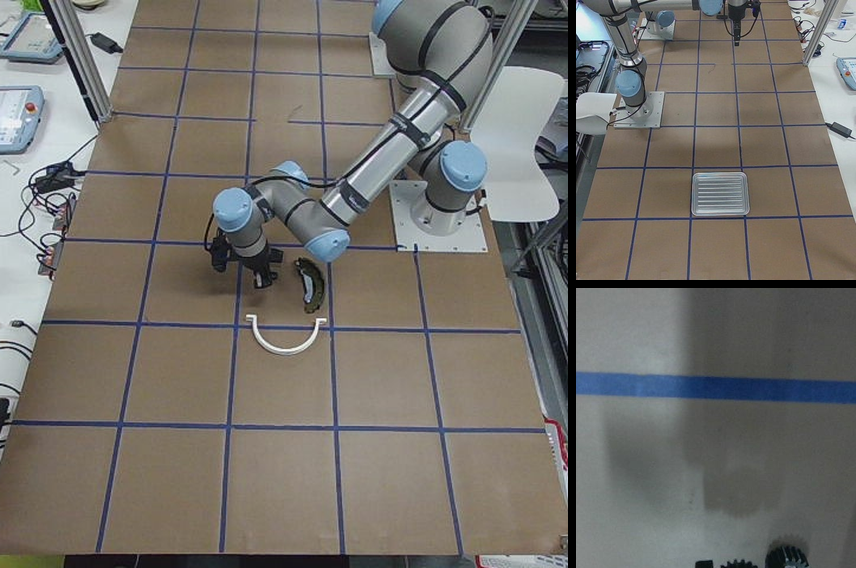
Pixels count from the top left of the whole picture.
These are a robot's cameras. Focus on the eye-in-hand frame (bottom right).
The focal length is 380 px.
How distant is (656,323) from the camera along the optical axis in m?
0.156

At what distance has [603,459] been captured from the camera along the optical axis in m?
0.172

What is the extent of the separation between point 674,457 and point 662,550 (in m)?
0.051

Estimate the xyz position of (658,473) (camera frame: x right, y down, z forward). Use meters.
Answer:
(-0.027, 0.022, 0.175)

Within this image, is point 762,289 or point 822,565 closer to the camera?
point 762,289

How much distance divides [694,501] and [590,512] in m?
0.051

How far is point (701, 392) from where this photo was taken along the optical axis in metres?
0.165

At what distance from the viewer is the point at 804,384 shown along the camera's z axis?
16.6 cm

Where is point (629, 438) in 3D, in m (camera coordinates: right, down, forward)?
(-0.039, 0.005, 0.170)

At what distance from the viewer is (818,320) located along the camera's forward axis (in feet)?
0.520

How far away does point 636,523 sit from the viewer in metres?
0.182

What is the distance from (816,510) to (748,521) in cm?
3.4

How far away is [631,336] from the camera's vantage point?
0.516ft

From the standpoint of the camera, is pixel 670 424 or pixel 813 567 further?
pixel 813 567

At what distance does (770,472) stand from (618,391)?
79 millimetres

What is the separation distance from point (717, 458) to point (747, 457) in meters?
0.014

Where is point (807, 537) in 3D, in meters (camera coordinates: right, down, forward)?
(0.046, 0.056, 0.188)

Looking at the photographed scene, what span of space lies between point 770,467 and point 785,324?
0.210 ft

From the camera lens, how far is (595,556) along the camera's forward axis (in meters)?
0.187

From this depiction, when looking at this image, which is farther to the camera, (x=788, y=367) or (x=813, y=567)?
(x=813, y=567)

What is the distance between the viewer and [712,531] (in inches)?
7.29
